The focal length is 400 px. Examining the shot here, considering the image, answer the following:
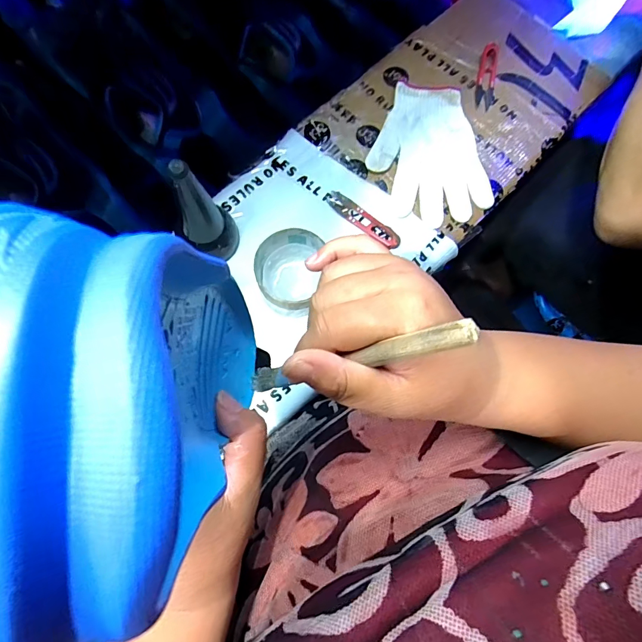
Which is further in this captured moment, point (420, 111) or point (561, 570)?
point (420, 111)

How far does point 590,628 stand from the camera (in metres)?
0.132

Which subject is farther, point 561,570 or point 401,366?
point 401,366

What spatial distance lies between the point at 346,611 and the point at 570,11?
0.798 metres

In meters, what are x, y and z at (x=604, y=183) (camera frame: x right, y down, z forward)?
(0.313, -0.152, 0.443)

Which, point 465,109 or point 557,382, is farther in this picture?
point 465,109

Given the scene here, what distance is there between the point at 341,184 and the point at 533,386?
359 millimetres

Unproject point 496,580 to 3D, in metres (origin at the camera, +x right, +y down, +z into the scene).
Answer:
(0.067, 0.099, 0.153)

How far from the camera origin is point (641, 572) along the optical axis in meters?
0.138

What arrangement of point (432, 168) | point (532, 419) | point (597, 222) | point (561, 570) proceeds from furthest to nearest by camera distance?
point (432, 168) → point (597, 222) → point (532, 419) → point (561, 570)

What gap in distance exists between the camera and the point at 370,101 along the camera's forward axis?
534mm

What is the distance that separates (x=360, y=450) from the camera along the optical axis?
279 millimetres

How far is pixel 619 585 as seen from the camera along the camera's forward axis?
138 mm

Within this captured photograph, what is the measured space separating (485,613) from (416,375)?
94mm

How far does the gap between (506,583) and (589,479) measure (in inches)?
2.63

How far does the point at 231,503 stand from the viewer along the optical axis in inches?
7.98

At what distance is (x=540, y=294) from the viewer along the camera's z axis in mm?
742

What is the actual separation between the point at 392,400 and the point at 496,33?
62.8 centimetres

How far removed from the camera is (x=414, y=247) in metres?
0.482

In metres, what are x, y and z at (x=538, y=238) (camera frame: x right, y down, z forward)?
(0.362, -0.138, 0.668)

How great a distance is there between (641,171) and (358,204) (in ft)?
0.950

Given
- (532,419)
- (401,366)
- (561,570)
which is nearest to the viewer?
(561,570)

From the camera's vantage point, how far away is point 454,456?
0.252m
